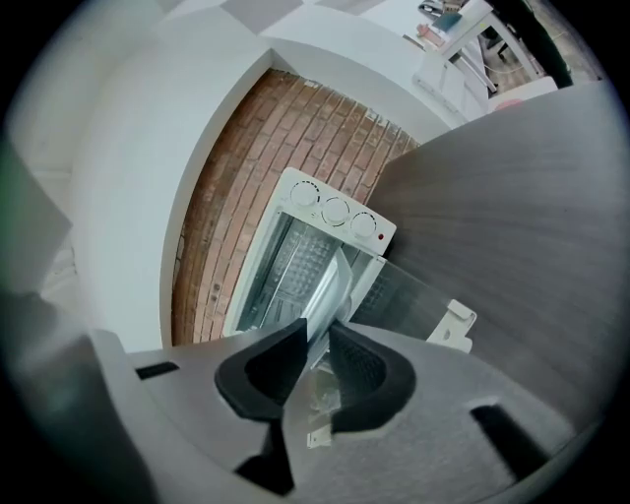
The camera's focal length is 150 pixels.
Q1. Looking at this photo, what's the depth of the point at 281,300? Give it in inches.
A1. 21.4 in

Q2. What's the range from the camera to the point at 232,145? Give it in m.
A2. 0.498 m

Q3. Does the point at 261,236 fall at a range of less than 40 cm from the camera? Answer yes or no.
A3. yes

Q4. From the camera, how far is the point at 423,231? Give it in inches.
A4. 9.4 in

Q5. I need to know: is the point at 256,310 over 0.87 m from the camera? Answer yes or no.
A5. no

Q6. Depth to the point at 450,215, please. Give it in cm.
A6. 19.0 cm

